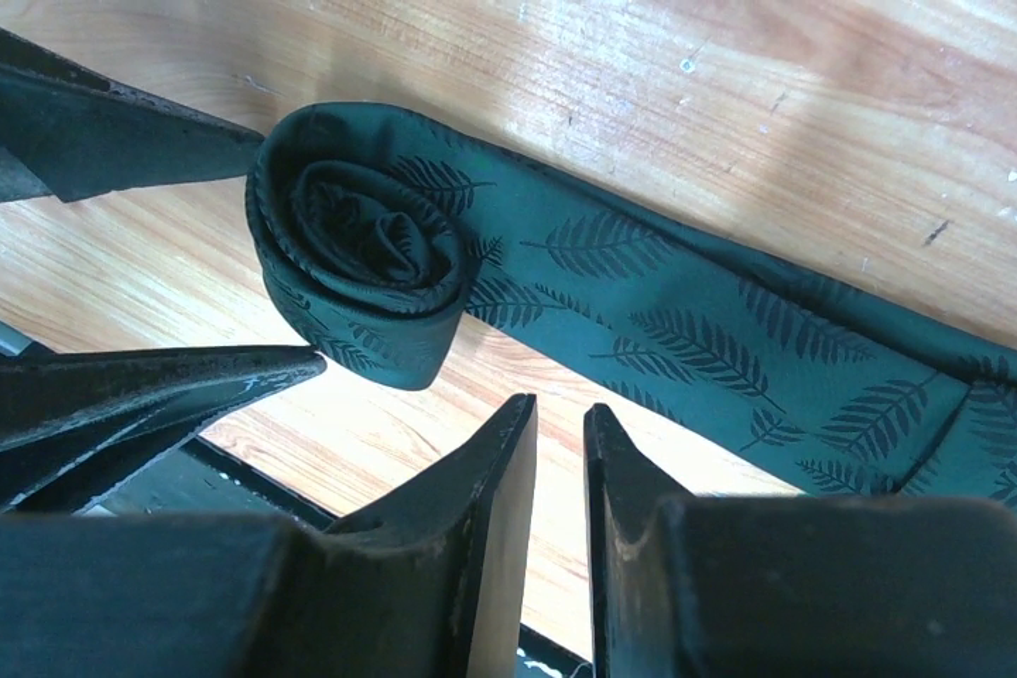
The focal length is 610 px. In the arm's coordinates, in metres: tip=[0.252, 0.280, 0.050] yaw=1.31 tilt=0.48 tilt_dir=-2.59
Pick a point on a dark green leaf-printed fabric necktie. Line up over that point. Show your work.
Dark green leaf-printed fabric necktie: at (418, 226)
Going straight down, the gripper lands at: (596, 349)
Gap right in the picture ≈ -0.048 m
Gap up in the picture ≈ 0.034 m
Picture right, in the arm's axes = (cos(yaw), sin(yaw)) = (cos(1.31), sin(1.31)) = (0.258, 0.966)
Picture up, in the arm's axes = (-sin(yaw), cos(yaw)) = (-0.966, 0.258)
Move = gap right · picture right + gap up · picture up = -0.048 · (0.258, 0.966) + 0.034 · (-0.966, 0.258) = (-0.045, -0.038) m
Goal = tip + move = (0.252, 0.280) + (-0.045, -0.038) = (0.207, 0.242) m
Length of the move = √((-0.045)² + (-0.038)²) = 0.059 m
Lined up already (within 0.02 m)? 0.059 ≥ 0.02, so no
